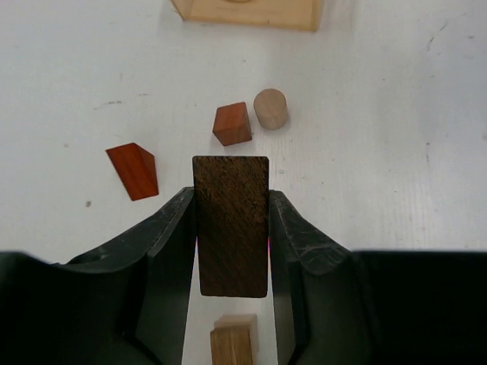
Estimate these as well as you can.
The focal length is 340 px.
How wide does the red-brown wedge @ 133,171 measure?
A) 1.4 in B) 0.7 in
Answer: A)
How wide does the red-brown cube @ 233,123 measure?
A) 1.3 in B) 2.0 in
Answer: A)
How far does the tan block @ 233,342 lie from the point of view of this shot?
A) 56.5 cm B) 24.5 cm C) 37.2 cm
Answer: B)
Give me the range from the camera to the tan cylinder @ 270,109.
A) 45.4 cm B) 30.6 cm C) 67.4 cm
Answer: B)
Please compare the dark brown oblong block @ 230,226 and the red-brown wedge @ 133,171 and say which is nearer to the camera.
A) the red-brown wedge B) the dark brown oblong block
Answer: B)
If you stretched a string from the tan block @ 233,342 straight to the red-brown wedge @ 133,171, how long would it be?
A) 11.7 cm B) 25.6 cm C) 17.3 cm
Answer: C)
